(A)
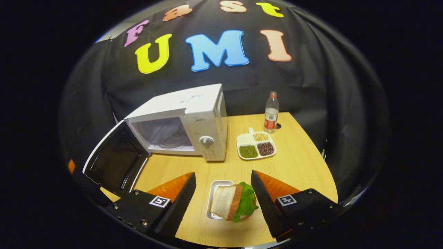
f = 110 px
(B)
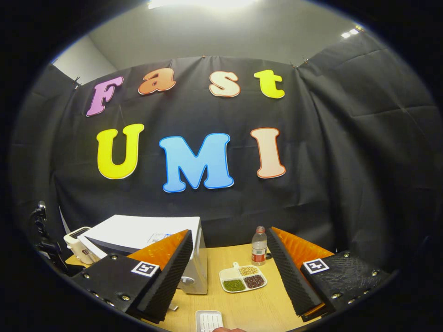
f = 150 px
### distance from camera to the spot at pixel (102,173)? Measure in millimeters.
582 millimetres

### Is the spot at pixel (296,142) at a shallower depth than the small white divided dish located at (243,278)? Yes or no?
no

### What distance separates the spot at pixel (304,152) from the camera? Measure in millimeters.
739 millimetres

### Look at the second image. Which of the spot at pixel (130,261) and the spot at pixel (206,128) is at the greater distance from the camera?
the spot at pixel (206,128)

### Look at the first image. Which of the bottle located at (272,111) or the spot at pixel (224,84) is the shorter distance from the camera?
the bottle located at (272,111)

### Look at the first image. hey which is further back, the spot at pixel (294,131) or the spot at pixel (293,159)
the spot at pixel (294,131)

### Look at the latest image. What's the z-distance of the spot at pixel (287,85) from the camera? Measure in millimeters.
782 millimetres

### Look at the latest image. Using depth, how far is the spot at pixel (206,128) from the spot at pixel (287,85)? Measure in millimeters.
660 millimetres

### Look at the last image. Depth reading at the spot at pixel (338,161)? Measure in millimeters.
608 millimetres

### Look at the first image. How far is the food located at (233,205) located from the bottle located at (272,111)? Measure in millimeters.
410 millimetres

